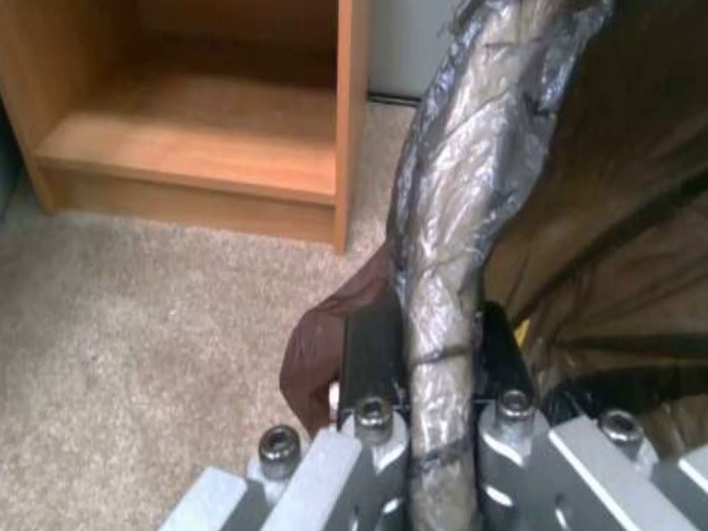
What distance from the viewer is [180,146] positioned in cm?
62.1

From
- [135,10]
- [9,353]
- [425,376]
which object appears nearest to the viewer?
[425,376]

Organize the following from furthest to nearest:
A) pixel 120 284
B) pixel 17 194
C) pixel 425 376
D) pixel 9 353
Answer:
pixel 17 194, pixel 120 284, pixel 9 353, pixel 425 376

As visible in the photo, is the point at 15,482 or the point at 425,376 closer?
the point at 425,376

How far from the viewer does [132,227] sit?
619mm

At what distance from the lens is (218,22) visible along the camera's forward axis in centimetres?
78.2

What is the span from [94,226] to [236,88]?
239mm

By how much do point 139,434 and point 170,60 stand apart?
1.503 feet

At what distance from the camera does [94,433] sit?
451 mm

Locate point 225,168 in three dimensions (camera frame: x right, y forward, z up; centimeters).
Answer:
(-15.5, 60.2, 8.8)

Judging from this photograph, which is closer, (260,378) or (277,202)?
(260,378)

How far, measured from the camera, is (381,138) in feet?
2.579

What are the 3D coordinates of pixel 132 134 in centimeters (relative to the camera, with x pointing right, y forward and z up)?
(-27.7, 62.6, 12.3)

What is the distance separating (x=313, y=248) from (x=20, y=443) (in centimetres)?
33.4

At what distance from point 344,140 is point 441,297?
17.18 inches

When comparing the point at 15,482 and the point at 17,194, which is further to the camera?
the point at 17,194

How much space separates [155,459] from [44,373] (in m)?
0.141

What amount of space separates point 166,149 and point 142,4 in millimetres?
267

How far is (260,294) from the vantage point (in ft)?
1.869

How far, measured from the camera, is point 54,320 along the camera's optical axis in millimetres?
522

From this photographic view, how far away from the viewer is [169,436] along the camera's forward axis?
45.5cm

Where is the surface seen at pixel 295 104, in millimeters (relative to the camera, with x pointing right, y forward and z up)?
(-82, 697, 171)

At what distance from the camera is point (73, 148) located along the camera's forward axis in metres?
0.601
